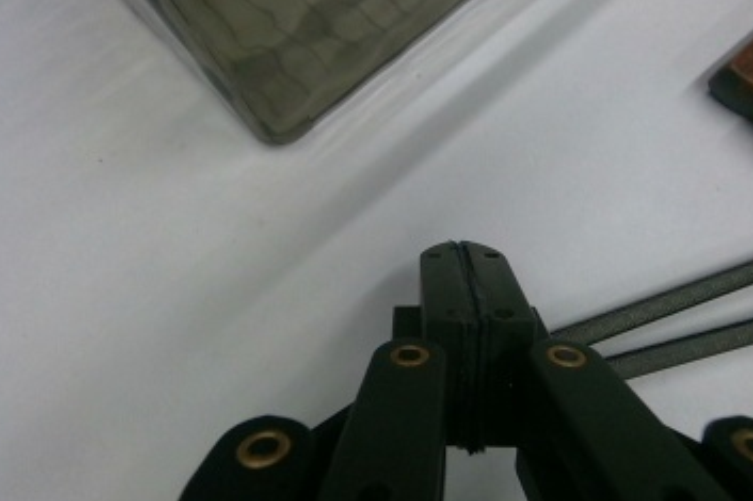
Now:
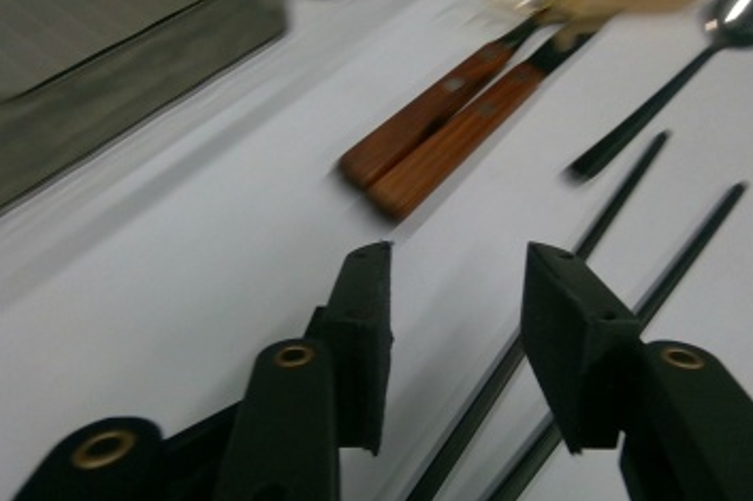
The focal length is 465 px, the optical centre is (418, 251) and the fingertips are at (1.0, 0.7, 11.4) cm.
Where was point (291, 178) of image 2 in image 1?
[642, 88]
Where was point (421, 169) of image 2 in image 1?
out of view
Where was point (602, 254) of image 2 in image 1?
out of view
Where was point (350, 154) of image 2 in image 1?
[749, 56]
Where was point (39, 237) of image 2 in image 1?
[351, 155]
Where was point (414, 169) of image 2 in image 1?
out of view
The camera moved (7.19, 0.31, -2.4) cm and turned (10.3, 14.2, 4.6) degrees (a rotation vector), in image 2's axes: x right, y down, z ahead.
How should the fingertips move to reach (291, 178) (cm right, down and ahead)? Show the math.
Match in image 1: (642, 88)
Lens distortion: small
Corrected for the turn = (642, 88) rotated by (-10.3, -14.2, -4.6) degrees = (497, 175)
Parallax in x = 497 - 291 = 206 px
Pixels from centre = 497 - 418 = 79 px
Depth = (focal length · move right - pixels from centre · move ahead) / parallax = (465 · 7.19 - 79 · (-2.4)) / 206 = (3343.35 - (-189.6)) / 206 = 3532.95 / 206 = 17.2 cm
Right of the camera = (x - centre x) · depth / focal length = (291 - 418) · 17.2 / 465 = -4.7 cm
Down from the camera = (y - centre y) · depth / focal length = (178 - 251) · 17.2 / 465 = -2.7 cm
Offset = (right, down, depth) - fingertips = (-4.7, -2.7, 17.2) - (1.0, 0.7, 11.4) = (-5.7, -3.4, 5.8) cm
Between the fingers? no
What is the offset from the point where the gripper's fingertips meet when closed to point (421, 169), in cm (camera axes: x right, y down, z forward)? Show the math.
Match in image 1: out of view, so can't triangulate
Depth ≈ 16.3 cm
Right of the camera = (x - centre x) · depth / focal length = (421 - 418) · 16.3 / 465 = 0.1 cm
Down from the camera = (y - centre y) · depth / focal length = (169 - 251) · 16.3 / 465 = -2.9 cm
Offset = (right, down, depth) - fingertips = (0.1, -2.9, 16.3) - (1.0, 0.7, 11.4) = (-0.9, -3.6, 4.9) cm
Between the fingers? no
